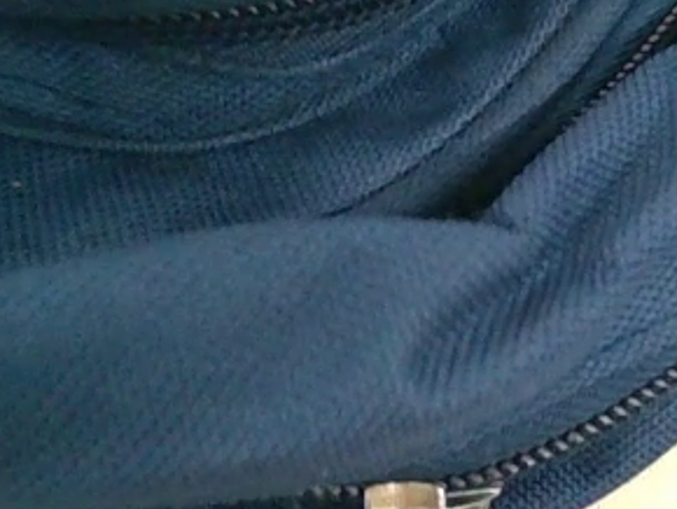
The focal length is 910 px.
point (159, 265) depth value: 81 mm
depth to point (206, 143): 107 mm
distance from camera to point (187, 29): 103 mm
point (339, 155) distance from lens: 105 mm
